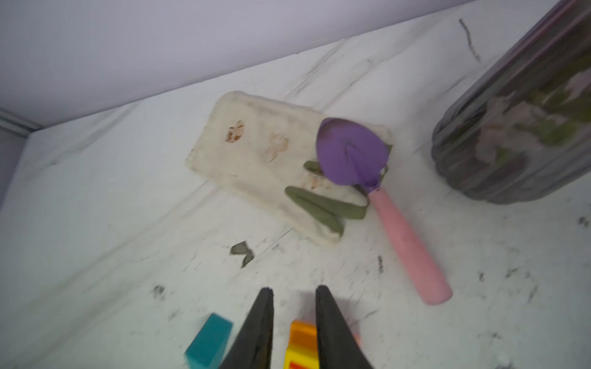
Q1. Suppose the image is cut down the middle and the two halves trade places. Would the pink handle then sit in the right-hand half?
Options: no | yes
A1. no

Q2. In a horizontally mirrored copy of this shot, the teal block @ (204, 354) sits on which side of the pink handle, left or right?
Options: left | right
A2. right

